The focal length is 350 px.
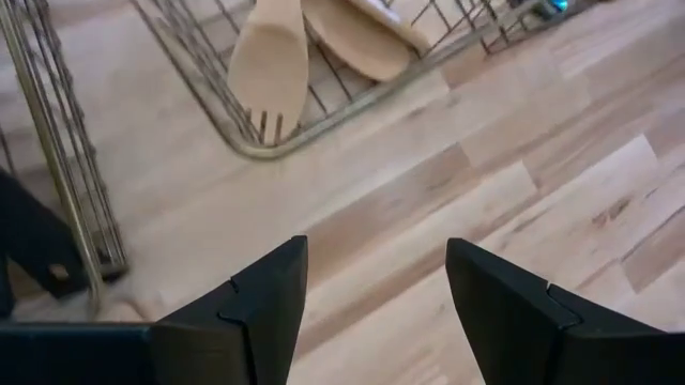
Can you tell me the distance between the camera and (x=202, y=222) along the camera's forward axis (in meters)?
0.273

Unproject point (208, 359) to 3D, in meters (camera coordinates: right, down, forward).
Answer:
(-0.018, 0.022, 0.045)

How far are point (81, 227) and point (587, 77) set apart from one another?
1.590 feet

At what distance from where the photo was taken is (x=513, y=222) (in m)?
0.333

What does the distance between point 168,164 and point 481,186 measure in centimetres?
27.4

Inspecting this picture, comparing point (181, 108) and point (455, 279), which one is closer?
point (455, 279)

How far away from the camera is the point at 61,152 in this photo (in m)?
0.253

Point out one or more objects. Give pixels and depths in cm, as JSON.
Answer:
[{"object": "fork", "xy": [268, 59], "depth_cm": 29.1}]

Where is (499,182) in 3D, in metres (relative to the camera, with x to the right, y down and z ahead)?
(0.149, -0.013, 0.333)

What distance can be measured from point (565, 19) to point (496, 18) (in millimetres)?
86

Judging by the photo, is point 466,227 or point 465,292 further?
point 466,227

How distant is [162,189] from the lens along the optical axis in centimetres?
26.8

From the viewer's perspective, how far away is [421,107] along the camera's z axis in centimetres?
32.0

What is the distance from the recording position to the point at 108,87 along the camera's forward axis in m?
0.264

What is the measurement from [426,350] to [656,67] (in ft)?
1.316

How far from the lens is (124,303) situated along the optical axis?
0.257 metres

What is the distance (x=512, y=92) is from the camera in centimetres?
34.2
